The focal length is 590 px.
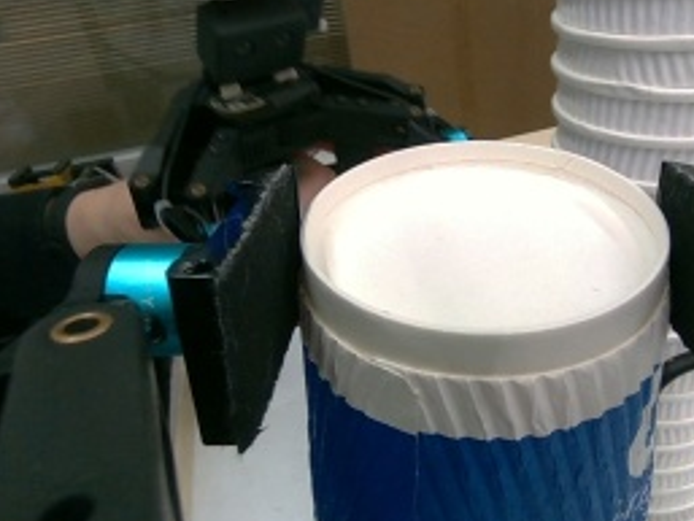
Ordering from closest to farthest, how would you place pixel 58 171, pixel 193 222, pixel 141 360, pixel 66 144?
pixel 141 360
pixel 193 222
pixel 58 171
pixel 66 144

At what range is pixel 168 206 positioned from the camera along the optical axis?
0.733 ft

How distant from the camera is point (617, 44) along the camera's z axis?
0.153 meters

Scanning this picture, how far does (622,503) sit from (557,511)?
0.014 m

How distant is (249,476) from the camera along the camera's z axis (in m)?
0.345

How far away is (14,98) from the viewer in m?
2.408

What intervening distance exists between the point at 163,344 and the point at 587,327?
5.7cm

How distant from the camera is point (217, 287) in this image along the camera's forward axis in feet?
0.240

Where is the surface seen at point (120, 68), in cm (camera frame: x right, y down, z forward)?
(-87.3, -75.1, 240.1)

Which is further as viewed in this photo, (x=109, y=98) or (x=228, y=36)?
(x=109, y=98)

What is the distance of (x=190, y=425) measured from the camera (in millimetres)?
388

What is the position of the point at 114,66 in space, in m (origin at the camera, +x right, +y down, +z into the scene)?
(-0.890, -0.758, 2.393)

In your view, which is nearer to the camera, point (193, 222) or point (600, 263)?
point (600, 263)

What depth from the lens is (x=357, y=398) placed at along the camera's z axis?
0.082m

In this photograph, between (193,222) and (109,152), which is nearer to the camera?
(193,222)

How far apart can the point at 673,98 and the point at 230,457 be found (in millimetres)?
307

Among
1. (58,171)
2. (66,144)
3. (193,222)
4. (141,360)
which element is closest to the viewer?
(141,360)

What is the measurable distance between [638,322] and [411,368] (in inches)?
1.26

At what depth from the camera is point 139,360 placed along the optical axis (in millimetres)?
67

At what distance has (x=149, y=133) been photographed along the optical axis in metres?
2.573

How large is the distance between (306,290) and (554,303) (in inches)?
1.41

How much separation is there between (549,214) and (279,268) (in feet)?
0.146

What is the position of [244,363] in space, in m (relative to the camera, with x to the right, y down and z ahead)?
(-0.013, 0.013, 0.081)
